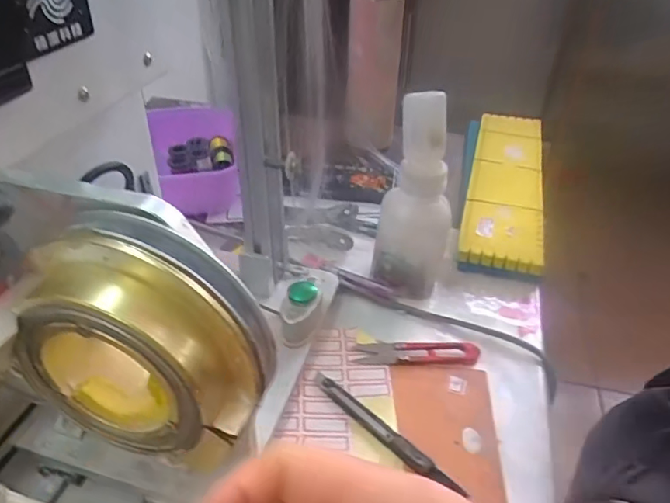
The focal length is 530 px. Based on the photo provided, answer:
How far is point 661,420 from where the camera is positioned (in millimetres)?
245

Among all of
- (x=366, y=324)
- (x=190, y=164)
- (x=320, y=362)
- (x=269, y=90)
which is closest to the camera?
(x=269, y=90)

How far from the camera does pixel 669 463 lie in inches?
8.86

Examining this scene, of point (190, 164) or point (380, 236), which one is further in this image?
point (190, 164)

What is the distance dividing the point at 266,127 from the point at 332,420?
0.704ft

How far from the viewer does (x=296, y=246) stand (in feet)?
1.80

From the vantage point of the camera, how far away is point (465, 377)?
0.41 meters

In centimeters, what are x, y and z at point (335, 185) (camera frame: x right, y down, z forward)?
(0.1, -7.7, 62.0)

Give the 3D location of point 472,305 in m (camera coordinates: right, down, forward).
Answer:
(0.123, 0.049, 0.480)

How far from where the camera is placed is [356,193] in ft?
2.03

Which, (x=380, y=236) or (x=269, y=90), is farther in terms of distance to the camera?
(x=380, y=236)

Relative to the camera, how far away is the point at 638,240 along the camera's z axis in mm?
1891

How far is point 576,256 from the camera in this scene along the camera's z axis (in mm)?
1910

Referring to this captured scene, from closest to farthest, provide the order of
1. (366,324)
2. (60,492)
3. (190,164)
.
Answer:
(60,492) → (366,324) → (190,164)

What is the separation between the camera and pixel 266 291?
0.45 meters

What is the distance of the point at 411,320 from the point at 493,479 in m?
0.15

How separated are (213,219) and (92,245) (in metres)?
0.38

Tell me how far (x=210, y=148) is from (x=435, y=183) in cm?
31.6

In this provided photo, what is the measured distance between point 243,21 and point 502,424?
1.066ft

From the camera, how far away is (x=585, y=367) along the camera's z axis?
1999 mm

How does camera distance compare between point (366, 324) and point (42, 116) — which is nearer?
point (42, 116)

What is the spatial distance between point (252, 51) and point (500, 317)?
30.0 cm

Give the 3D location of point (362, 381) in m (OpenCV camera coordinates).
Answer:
(0.021, 0.099, 0.408)
